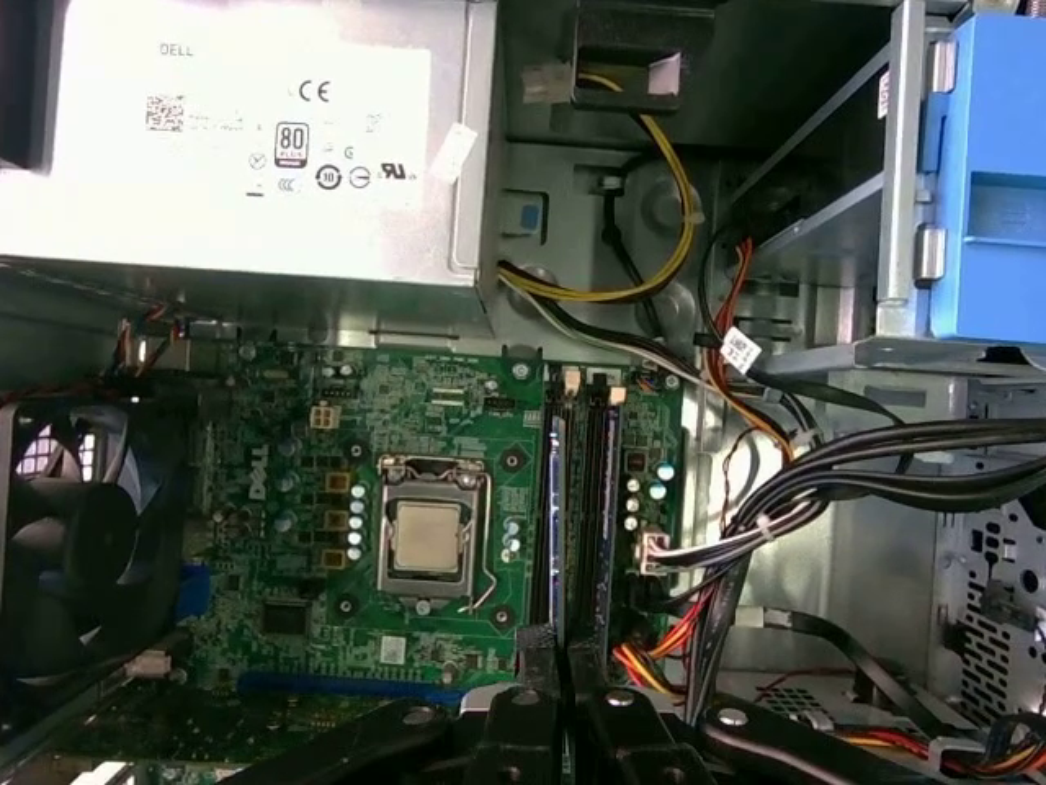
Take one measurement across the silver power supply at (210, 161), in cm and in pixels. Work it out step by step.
Actual size ~ 11.7 cm
Opposite edges: (43, 158), (486, 167)
Size in pixels = sqrt((486 - 43)**2 + (167 - 158)**2) = 443 px
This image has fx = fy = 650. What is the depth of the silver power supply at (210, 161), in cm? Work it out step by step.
Depth = focal length * actual size / size in pixels = 650 * 11.7 / 443 = 17.2 cm
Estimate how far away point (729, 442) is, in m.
0.318
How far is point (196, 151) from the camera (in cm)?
17.0
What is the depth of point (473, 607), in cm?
30.8
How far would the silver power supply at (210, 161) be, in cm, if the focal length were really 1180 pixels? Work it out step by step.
Depth = focal length * actual size / size in pixels = 1180 * 11.7 / 443 = 31.2 cm
